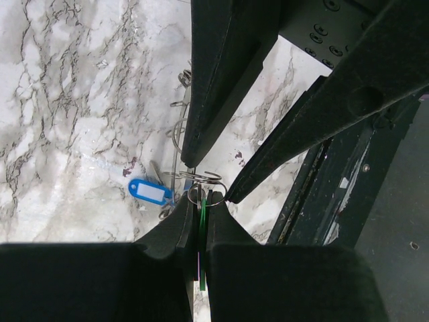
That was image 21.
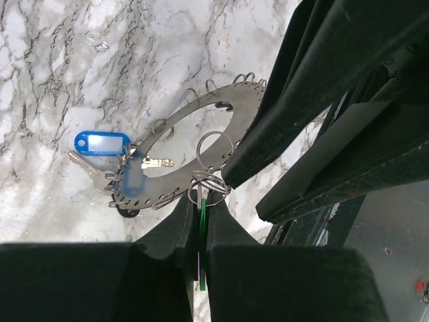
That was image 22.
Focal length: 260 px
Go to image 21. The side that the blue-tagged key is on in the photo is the left.
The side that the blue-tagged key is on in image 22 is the left.
